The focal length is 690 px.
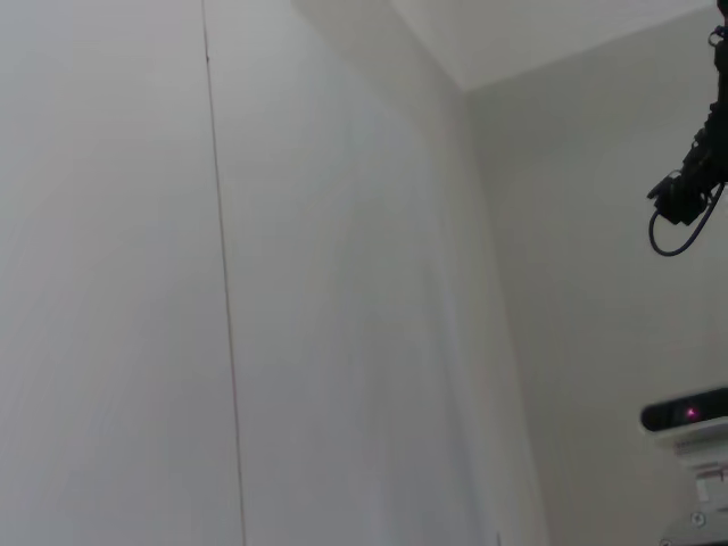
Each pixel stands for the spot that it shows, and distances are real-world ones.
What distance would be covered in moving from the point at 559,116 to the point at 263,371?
1224 mm

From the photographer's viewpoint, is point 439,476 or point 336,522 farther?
point 439,476

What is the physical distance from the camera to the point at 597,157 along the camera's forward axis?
1.621m

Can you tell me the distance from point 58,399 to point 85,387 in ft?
0.087

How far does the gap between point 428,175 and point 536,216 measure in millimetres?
404

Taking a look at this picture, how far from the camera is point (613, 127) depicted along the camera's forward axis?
1.617 meters

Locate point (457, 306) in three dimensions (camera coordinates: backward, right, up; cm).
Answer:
(-134.7, 19.7, -5.9)

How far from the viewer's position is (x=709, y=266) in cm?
146.0

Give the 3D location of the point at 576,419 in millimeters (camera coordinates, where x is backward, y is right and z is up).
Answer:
(-1526, 480, -313)

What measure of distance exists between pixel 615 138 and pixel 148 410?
1.355 m

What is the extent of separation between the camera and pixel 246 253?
2.490ft

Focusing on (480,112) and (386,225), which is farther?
(480,112)

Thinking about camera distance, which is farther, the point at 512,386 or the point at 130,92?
the point at 512,386

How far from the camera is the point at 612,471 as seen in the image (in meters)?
1.470

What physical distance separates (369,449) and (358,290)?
0.725ft

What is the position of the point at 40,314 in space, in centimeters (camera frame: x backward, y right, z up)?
(-51.3, -23.2, -2.8)

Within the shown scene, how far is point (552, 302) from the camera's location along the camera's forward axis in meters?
1.603

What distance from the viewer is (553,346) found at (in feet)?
5.186

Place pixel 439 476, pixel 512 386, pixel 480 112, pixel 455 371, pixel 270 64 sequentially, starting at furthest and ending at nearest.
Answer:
1. pixel 480 112
2. pixel 512 386
3. pixel 455 371
4. pixel 439 476
5. pixel 270 64

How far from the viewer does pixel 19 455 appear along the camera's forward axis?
1.543ft

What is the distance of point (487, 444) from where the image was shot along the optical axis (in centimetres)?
130.0

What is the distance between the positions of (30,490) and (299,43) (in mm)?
740

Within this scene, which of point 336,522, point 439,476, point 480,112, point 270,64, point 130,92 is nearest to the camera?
point 130,92
